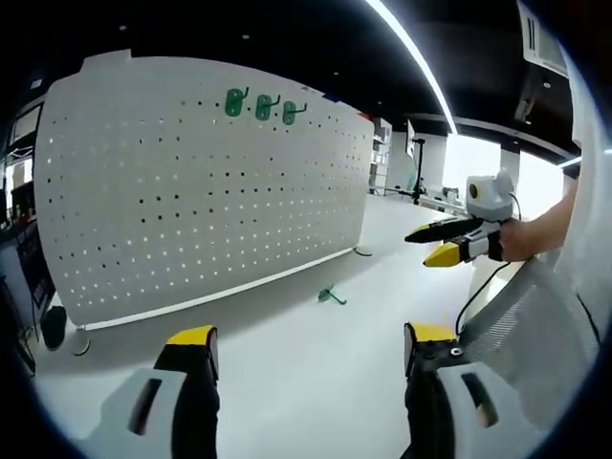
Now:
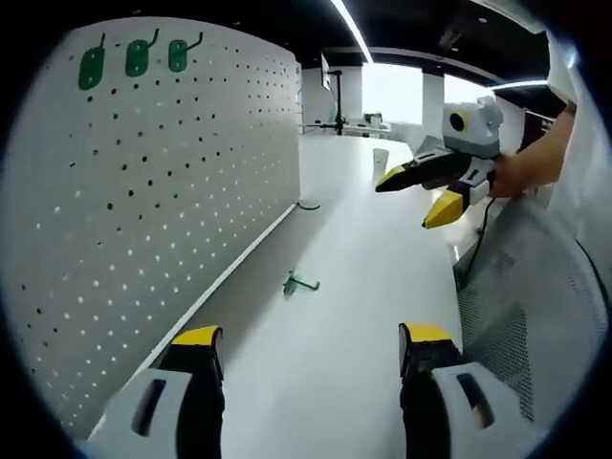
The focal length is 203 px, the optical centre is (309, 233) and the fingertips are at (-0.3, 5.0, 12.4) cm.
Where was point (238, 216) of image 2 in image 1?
[295, 240]
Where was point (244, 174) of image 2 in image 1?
[309, 210]
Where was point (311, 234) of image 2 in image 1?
[357, 272]
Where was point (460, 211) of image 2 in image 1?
[457, 259]
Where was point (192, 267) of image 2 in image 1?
[237, 263]
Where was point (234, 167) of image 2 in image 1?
[302, 203]
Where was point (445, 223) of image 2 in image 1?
[443, 265]
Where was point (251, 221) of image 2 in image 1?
[305, 249]
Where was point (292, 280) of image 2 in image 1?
[327, 292]
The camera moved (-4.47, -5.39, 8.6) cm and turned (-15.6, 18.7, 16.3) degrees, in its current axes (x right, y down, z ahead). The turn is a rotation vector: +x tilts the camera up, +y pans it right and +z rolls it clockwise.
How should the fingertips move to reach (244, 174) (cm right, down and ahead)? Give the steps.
In image 1: (309, 210)
Lens distortion: too large to triangulate
Estimated depth: about 29.2 cm
Right of the camera: about -10.0 cm
Down from the camera: about -9.1 cm
Offset = (right, down, depth) - fingertips = (-10.0, -9.1, 29.2) - (-0.3, 5.0, 12.4) = (-9.7, -14.1, 16.8) cm
Would closing now pinch that exact spot? no
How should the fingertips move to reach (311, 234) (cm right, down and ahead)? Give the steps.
In image 1: (357, 272)
Lens distortion: small
Corrected for the turn = (357, 272) rotated by (15.6, -18.7, -16.3) degrees = (291, 211)
Parallax in y = 211 - 234 = -23 px
Pixels from centre = 211 - 233 = -22 px
Depth = (focal length * move down - pixels from centre * move ahead) / parallax = (203 * (-5.39) - (-22) * 8.6) / (-23) = (-1094.17 - (-189.2)) / (-23) = -904.97 / (-23) = 39.3 cm
Right of the camera = (x - centre x) * depth / focal length = (311 - 309) * 39.3 / 203 = 0.4 cm
Down from the camera = (y - centre y) * depth / focal length = (234 - 233) * 39.3 / 203 = 0.2 cm
Offset = (right, down, depth) - fingertips = (0.4, 0.2, 39.3) - (-0.3, 5.0, 12.4) = (0.7, -4.8, 26.9) cm
Would closing now pinch that exact spot? no
